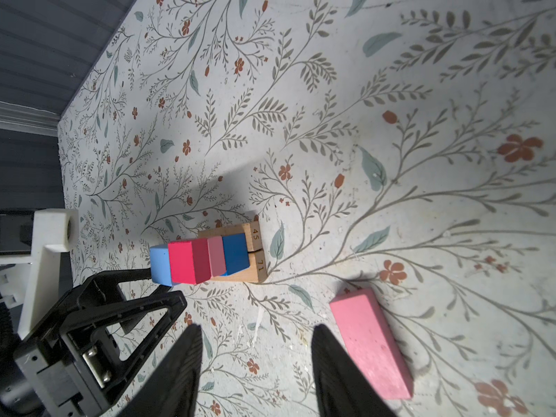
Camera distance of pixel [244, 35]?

That's 0.221 metres.

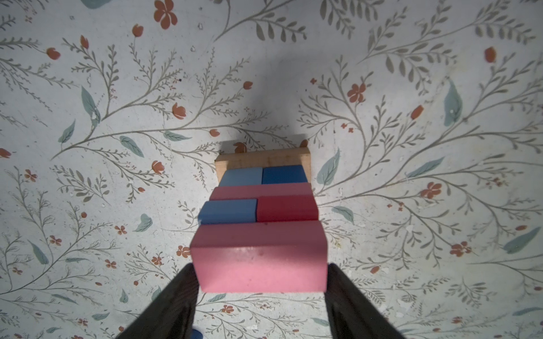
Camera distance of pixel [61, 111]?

That's 0.157 metres.

